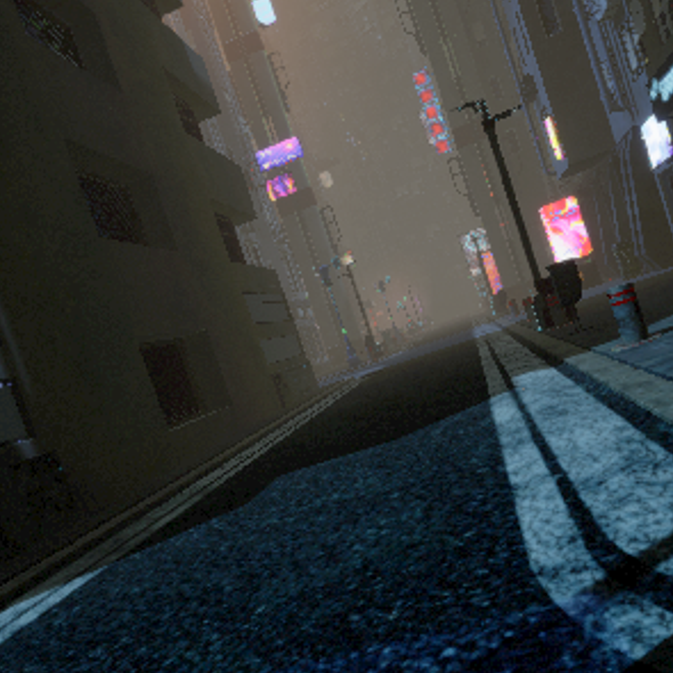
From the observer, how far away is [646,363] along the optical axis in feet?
17.7

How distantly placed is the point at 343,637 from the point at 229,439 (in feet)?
33.7

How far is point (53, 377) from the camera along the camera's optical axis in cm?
834

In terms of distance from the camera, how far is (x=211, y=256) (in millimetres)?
15422

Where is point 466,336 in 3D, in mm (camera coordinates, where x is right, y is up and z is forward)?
(3953, -111, 22413)

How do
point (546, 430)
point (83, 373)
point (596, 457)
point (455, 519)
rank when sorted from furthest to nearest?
point (83, 373)
point (546, 430)
point (596, 457)
point (455, 519)

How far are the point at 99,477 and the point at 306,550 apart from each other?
223 inches

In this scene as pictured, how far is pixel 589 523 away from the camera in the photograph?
259cm

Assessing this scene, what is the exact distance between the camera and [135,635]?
3059 millimetres

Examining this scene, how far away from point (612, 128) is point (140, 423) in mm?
19199

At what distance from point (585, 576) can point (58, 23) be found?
1420cm

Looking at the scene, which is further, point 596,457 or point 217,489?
point 217,489

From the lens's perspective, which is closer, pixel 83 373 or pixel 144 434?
pixel 83 373

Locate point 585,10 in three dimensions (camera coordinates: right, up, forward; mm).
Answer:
(7488, 9695, 23134)

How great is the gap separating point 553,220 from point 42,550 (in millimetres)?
38981

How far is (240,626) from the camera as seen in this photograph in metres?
2.73

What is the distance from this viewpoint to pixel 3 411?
737 cm

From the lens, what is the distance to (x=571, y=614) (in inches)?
75.8

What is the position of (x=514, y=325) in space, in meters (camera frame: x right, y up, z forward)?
(4.54, 0.20, 18.80)

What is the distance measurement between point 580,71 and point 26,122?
18942 millimetres

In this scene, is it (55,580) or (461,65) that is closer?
(55,580)

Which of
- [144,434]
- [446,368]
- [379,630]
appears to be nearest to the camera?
[379,630]

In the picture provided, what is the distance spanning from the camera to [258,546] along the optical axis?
395 cm
